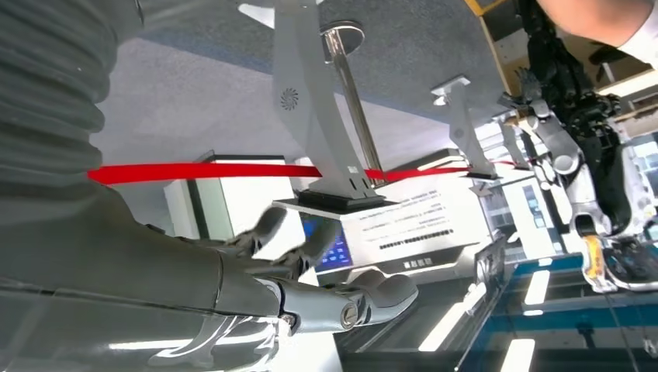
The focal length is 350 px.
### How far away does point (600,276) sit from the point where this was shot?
1.59 metres

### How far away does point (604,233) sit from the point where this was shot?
1.44 metres

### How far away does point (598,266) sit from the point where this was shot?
1.58 metres

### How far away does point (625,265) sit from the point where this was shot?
1.60 metres

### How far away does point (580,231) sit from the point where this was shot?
1.48 metres

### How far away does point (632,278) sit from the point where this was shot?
1.58 metres

